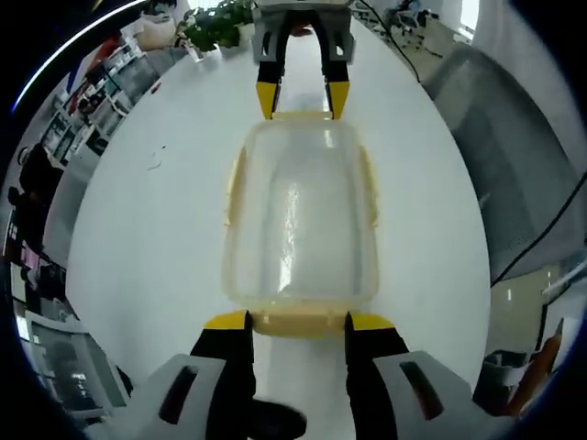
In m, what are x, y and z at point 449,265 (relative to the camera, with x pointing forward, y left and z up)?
(0.179, -0.183, -0.053)

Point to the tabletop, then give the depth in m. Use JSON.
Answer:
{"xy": [138, 238], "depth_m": 0.267}

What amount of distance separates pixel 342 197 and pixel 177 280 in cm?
24.4

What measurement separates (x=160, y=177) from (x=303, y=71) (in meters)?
0.397

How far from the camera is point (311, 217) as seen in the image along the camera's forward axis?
7.76 inches

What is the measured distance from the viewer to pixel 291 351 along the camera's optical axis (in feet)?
0.580

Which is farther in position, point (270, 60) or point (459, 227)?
point (459, 227)

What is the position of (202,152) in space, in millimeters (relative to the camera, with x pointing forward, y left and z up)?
(305, 174, 123)

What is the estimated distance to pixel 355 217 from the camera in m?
0.194

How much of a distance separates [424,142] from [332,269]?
0.248 m

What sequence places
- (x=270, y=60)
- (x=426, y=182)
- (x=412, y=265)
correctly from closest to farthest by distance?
(x=270, y=60)
(x=412, y=265)
(x=426, y=182)

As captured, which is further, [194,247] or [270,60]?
[194,247]

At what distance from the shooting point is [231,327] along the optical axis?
84 mm

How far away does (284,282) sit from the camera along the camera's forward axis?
18.0cm

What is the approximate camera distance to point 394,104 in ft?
0.928

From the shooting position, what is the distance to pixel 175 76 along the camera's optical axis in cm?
58.6

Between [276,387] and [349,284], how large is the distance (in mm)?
149

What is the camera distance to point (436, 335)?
152 millimetres

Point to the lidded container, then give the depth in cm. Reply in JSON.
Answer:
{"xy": [301, 220], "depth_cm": 19.7}
